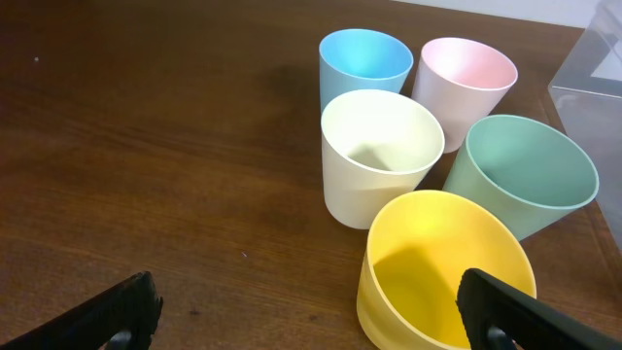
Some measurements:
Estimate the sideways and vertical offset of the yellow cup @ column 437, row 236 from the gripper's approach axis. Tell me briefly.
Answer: Go 2.9 inches right and 1.6 inches down.
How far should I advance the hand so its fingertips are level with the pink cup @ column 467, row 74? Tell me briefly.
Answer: Something like 9.0 inches.
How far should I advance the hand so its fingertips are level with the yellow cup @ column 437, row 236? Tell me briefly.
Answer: Something like 3.2 inches.
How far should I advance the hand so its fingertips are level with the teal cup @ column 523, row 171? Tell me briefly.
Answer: Something like 5.5 inches.
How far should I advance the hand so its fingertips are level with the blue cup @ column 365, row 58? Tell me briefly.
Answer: Something like 9.2 inches.
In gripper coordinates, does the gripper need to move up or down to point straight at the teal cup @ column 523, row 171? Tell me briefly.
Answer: You'd move down.
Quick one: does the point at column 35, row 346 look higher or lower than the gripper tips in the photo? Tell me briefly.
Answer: In the photo, the point at column 35, row 346 appears lower than the gripper tips.
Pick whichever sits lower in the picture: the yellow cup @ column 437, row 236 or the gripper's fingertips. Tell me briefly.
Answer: The gripper's fingertips are lower in the picture.
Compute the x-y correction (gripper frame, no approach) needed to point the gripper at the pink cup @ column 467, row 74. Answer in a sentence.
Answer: It's 5.6 inches right and 1.1 inches up in the gripper's frame.
